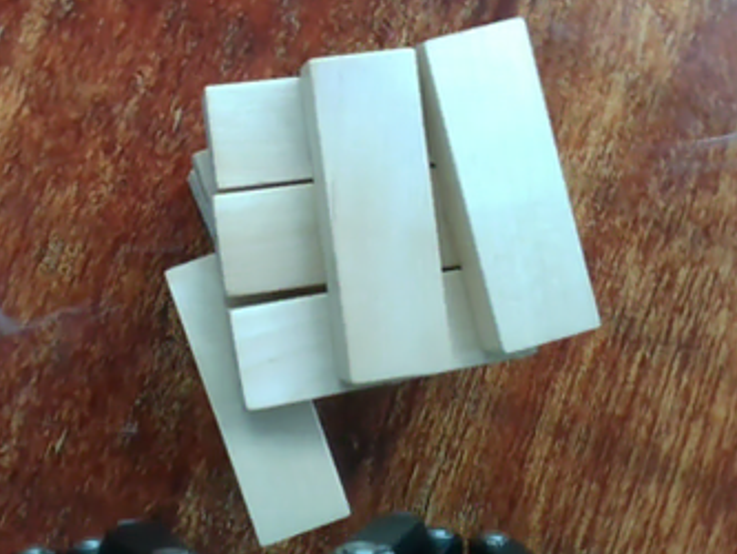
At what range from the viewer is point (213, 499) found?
0.325 meters

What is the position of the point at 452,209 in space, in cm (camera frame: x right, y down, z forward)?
(2.0, -1.6, 24.1)

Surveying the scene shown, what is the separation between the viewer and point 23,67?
0.308 meters

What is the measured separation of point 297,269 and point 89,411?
113mm

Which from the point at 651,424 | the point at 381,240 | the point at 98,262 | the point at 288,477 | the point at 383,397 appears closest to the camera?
the point at 381,240

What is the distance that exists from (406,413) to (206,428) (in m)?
0.067

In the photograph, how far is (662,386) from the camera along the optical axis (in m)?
0.360

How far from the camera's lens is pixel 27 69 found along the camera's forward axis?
12.14 inches

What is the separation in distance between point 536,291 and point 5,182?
0.172m

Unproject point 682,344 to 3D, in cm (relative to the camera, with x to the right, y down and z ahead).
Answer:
(10.9, 2.3, 36.2)

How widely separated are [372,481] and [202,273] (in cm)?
11.8

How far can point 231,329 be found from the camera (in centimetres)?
25.2

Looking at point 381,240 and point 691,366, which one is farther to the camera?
point 691,366

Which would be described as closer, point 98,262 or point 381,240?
point 381,240

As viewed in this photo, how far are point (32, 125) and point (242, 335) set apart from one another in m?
0.122

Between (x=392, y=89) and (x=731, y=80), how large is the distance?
0.183 m

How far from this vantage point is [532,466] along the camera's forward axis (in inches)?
13.74

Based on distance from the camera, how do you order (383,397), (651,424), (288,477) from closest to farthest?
(288,477) < (383,397) < (651,424)

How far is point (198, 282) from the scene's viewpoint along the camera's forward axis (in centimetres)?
25.2

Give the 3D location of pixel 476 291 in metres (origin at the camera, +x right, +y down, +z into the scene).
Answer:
(0.026, 0.003, 0.242)

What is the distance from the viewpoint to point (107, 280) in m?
0.316

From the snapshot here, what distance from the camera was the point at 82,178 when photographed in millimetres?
313

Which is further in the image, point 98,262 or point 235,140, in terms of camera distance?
point 98,262
